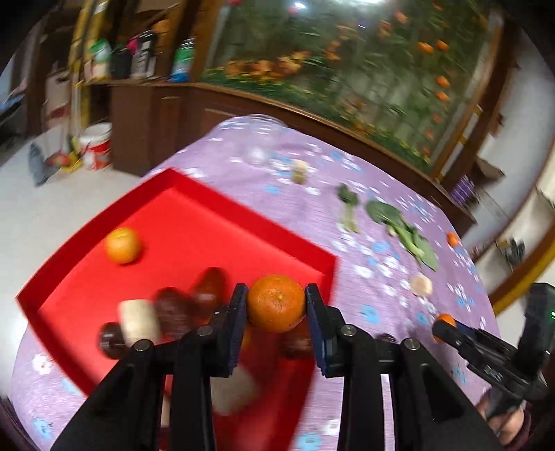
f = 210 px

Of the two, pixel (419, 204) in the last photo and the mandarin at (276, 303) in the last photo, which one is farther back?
pixel (419, 204) in the last photo
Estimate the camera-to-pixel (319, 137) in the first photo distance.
I'd say 120.3 cm.
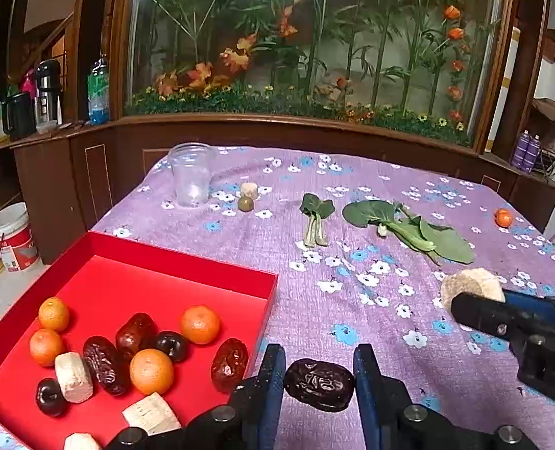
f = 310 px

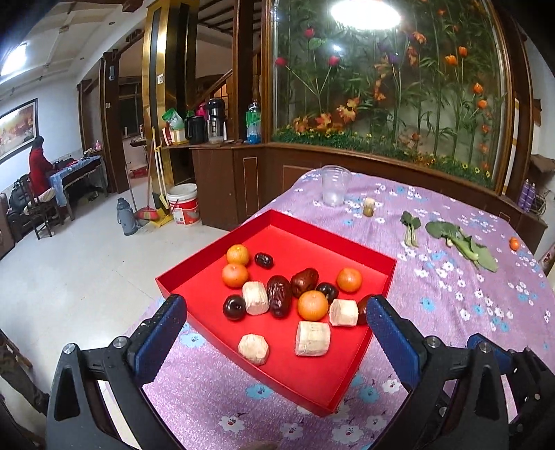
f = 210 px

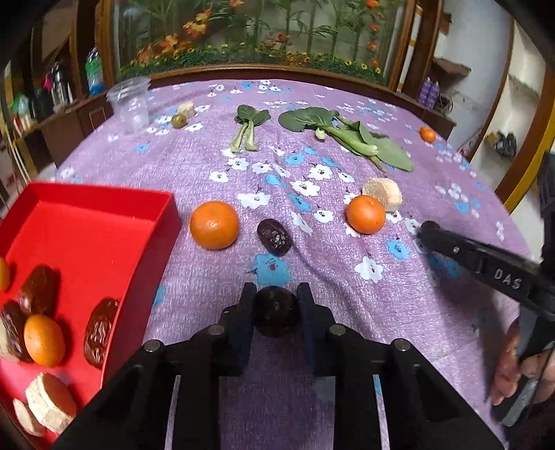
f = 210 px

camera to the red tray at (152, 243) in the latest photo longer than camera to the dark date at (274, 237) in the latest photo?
no
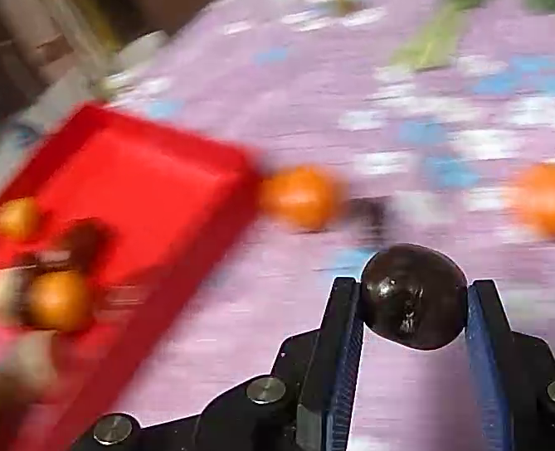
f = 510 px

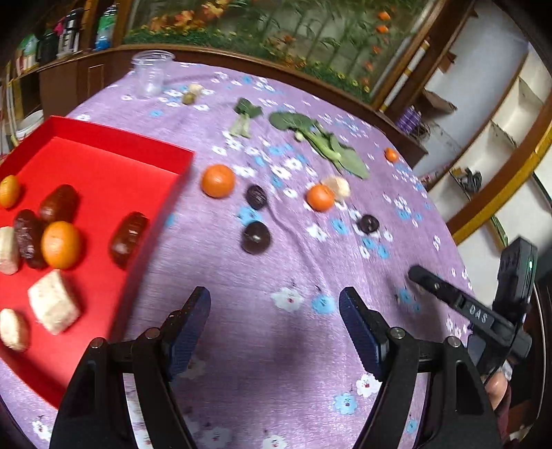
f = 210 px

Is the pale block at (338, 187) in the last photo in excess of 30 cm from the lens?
no
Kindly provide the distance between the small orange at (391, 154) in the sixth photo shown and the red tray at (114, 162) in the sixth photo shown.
Roughly 61.2 cm.
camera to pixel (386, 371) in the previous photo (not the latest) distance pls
About 19.0 cm.
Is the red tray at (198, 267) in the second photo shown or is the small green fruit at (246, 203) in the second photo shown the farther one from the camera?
Probably the small green fruit.
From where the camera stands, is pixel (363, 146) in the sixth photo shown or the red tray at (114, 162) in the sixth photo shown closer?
Should be the red tray at (114, 162) in the sixth photo shown.
